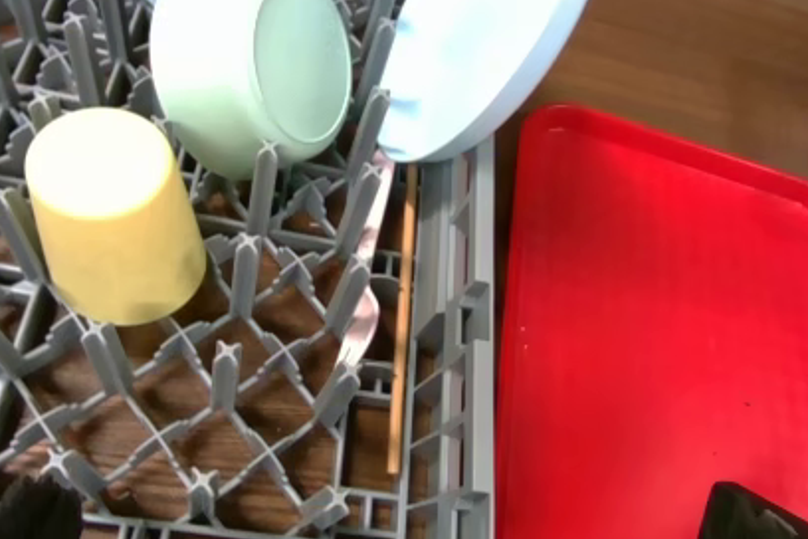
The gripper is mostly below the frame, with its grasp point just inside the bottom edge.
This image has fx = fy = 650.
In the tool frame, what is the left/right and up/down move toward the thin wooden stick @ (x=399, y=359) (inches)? 0.2 inches right, 4.7 inches down
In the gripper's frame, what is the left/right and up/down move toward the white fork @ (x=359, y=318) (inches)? 0.7 inches left, 3.8 inches down
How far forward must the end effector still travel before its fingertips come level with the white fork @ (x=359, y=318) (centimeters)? about 23.8 centimeters
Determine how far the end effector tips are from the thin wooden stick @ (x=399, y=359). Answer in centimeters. about 26.2 centimeters
